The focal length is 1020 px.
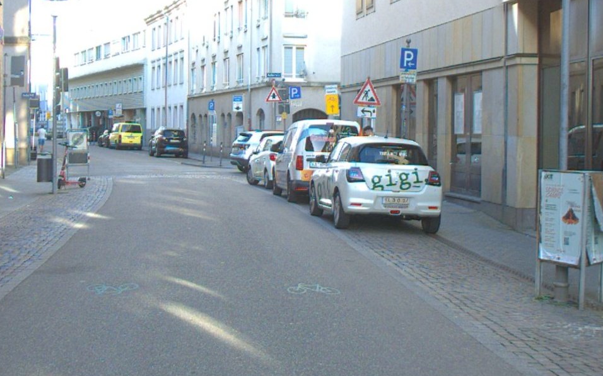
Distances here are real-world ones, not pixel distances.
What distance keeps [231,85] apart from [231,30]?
2.89 m

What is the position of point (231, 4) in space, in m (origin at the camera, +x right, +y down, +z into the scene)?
(-3.74, -9.41, 54.06)

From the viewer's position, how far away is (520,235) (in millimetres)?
17568

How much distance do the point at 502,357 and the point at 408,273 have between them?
4284 millimetres

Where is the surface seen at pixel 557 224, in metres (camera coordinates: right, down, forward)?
(2.54, 0.34, 10.33)

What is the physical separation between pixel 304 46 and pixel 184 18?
24.8m

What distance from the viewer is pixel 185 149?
190 ft

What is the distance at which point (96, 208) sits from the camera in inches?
797

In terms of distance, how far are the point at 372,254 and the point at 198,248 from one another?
225 cm

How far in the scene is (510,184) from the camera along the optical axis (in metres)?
19.8

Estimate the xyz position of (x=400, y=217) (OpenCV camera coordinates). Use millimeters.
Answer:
(1589, 448, 16631)

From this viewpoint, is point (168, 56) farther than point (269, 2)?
Yes

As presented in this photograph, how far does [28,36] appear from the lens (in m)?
43.2

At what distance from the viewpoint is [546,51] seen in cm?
1909

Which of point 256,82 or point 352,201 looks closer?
point 352,201

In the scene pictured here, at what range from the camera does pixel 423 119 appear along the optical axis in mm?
25484

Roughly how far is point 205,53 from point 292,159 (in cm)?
3877

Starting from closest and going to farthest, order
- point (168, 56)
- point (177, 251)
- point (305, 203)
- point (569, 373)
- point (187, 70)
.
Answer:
1. point (569, 373)
2. point (177, 251)
3. point (305, 203)
4. point (187, 70)
5. point (168, 56)

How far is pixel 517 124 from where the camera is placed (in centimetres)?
1932

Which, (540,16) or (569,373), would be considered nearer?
(569,373)

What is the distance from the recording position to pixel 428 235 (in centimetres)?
1653

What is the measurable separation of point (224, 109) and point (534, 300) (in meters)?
46.4

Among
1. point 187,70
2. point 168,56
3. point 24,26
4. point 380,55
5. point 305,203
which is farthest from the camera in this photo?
point 168,56
